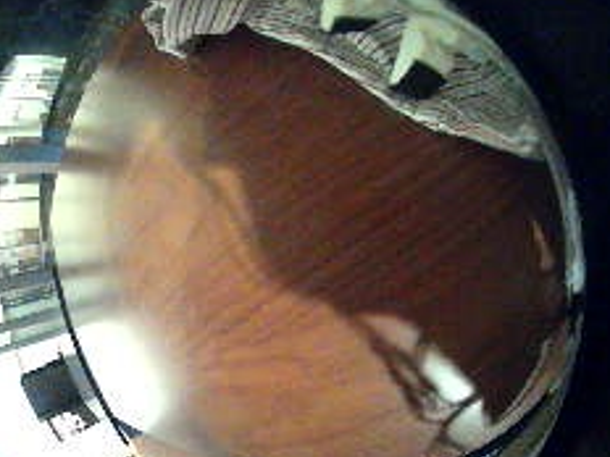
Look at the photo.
Seen from the camera, point (353, 195) lies at a depth of 7.6 cm.
From where the picture was taken, point (272, 253) is about 8.3 cm away.
From where the picture was taken, point (308, 332) is about 7.7 cm away.
The distance between the camera and point (145, 193) comes out to 10.8 cm.
In terms of distance to the camera, between point (132, 177) and point (348, 122) the larger belongs to point (132, 177).
The distance separating point (272, 253) and point (145, 193) is roughly 10.4 cm.
The distance from point (353, 195) to point (132, 177) is 15.2 cm.
The camera sees point (258, 116) at a depth of 8.7 cm.
